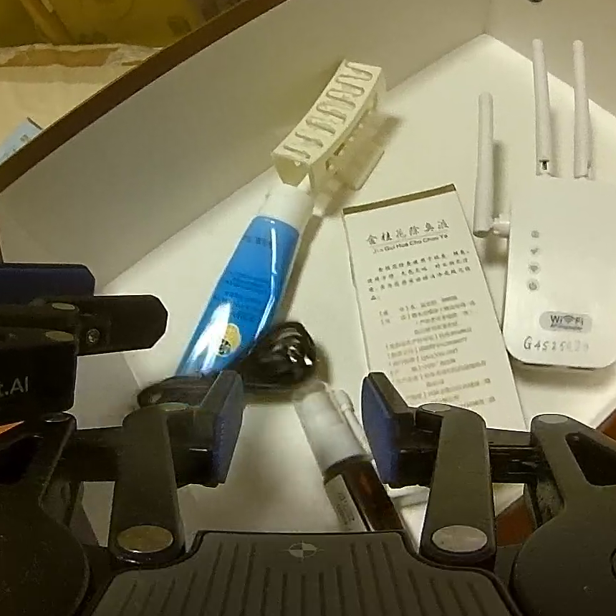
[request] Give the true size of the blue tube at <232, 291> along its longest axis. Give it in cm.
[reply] 11.1 cm
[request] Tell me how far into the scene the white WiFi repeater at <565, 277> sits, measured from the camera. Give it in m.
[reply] 0.212 m
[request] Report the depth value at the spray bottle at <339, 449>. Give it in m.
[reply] 0.226 m
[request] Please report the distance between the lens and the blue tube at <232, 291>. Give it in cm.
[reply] 28.0 cm
